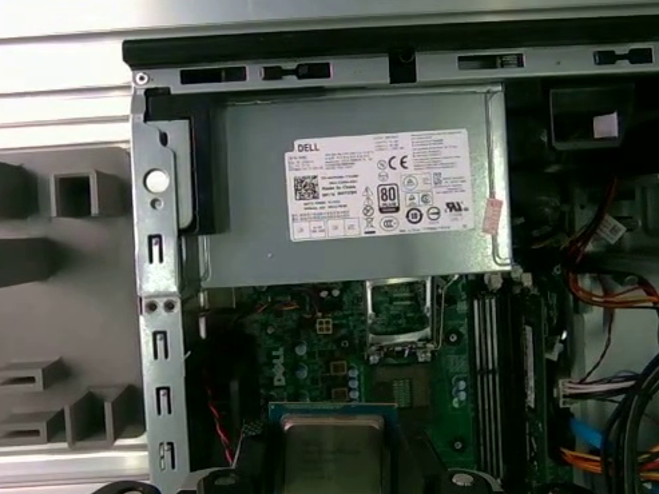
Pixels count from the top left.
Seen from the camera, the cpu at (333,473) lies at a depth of 15.2 centimeters.
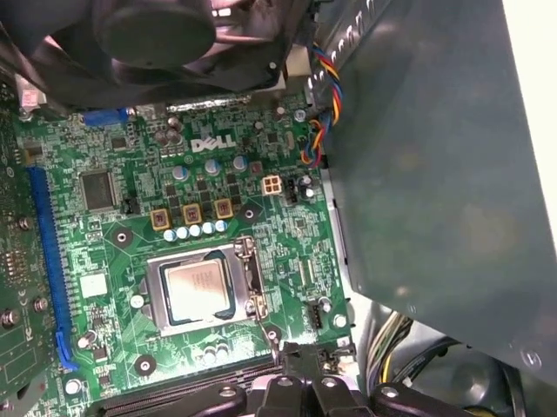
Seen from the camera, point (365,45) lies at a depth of 15.2 centimeters.
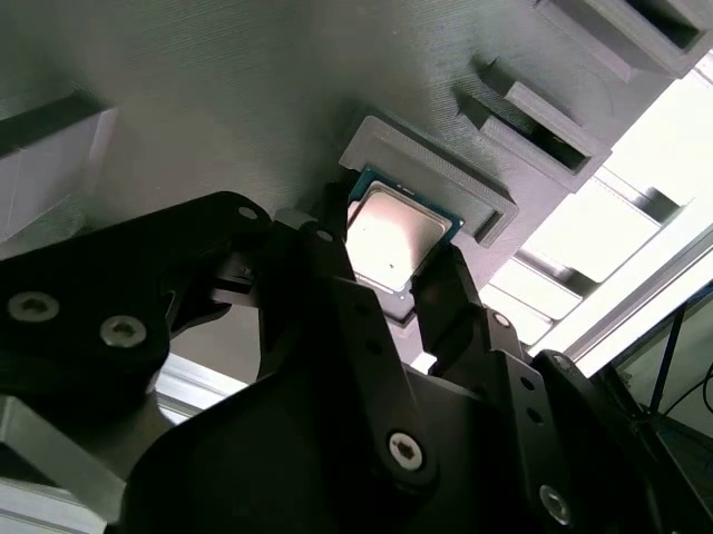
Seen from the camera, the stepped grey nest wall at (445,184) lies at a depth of 13.9 centimeters.
